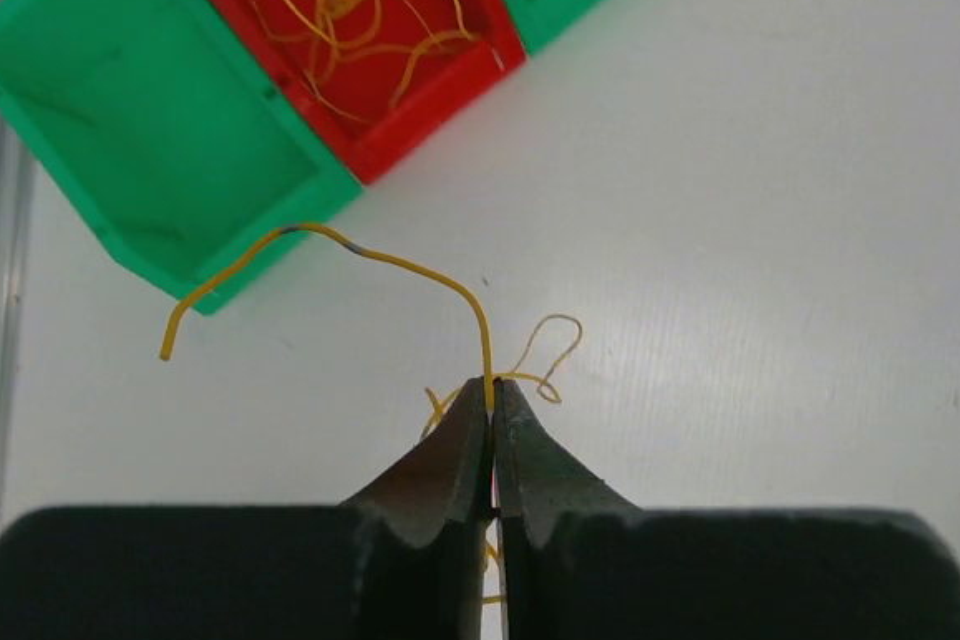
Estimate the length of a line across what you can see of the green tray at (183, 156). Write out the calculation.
Actual size ≈ 11.9 cm
Opposite edges: (63, 191), (242, 46)
Size in pixels = sqrt((242 - 63)^2 + (191 - 46)^2) = 230 px
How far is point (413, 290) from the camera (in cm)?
40.3
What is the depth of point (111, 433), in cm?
41.1
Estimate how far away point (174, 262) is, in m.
0.365
